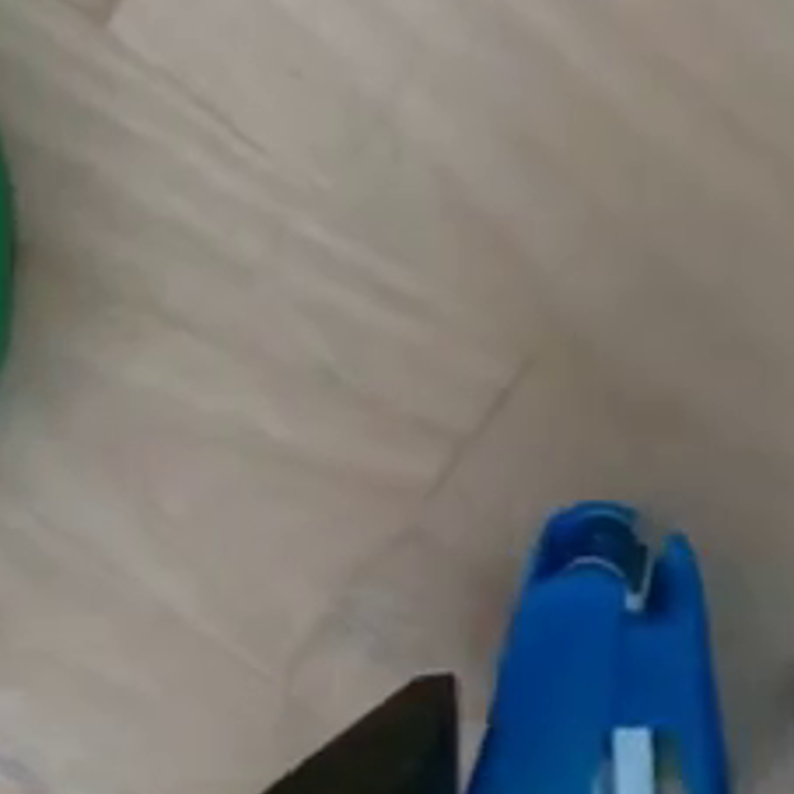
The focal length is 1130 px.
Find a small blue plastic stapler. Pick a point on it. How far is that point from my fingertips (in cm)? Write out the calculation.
Where the fingertips would meet: pixel (627, 713), depth ≈ 10.9 cm
Small blue plastic stapler: pixel (599, 736), depth ≈ 9.5 cm
Forward = object depth - fingertip depth = 9.5 - 10.9 = -1.4 cm
Right of the fingertips ≈ -0.4 cm
Down from the fingertips ≈ 0.0 cm
Distance = sqrt(forward^2 + right^2 + down^2) = sqrt((-1.4)^2 + (-0.4)^2 + 0.0^2) = 1.5 cm
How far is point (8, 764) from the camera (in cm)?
13.6
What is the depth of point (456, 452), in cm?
10.6
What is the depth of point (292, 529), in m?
0.11
